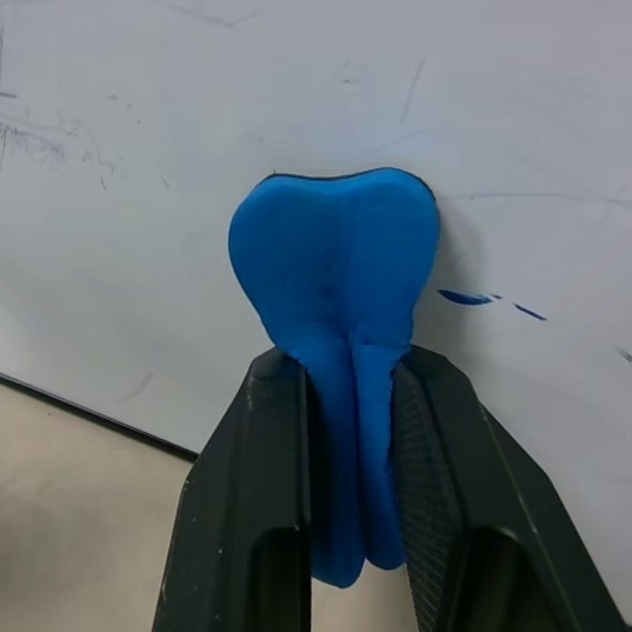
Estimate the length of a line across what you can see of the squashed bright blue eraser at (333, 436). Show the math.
True span ≈ 6.6 cm
Edges: (333, 178), (333, 584)
Span in the image = 584 - 178 = 406 px
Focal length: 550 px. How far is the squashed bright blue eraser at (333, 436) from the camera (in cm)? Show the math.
Depth = focal length × true span / span in the image = 550 × 6.6 / 406 = 8.9 cm
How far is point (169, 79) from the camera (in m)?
0.092
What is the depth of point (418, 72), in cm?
8.2
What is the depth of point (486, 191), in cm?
8.8
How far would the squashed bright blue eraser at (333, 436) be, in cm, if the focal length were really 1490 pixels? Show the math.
Depth = focal length × true span / span in the image = 1490 × 6.6 / 406 = 24.2 cm
